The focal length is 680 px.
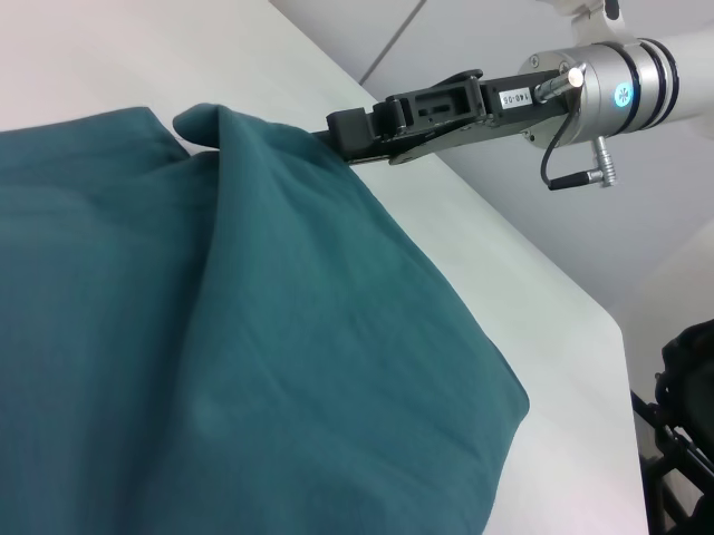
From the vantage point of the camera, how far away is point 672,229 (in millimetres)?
727

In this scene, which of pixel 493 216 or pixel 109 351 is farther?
pixel 493 216

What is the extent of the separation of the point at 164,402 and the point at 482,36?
603 millimetres

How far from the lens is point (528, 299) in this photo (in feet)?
1.979

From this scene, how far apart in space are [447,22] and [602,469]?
487 millimetres

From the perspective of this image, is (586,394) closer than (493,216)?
Yes

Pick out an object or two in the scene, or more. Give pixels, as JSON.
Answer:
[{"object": "shirt", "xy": [224, 336]}]

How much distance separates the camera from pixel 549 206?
2.488 feet

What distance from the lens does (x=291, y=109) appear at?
0.551 m

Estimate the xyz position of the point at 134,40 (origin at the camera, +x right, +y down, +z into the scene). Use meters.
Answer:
(-0.142, -0.154, 0.453)

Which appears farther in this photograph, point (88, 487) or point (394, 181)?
point (394, 181)

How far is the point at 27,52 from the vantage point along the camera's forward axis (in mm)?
358

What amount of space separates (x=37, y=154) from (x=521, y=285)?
437mm

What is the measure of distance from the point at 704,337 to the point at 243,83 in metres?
1.883

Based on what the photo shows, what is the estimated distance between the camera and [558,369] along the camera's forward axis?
1.737 feet

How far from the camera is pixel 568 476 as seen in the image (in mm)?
418

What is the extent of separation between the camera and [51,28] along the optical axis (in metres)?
0.394

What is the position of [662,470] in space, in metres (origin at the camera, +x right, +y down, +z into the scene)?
(0.966, 0.616, 2.124)
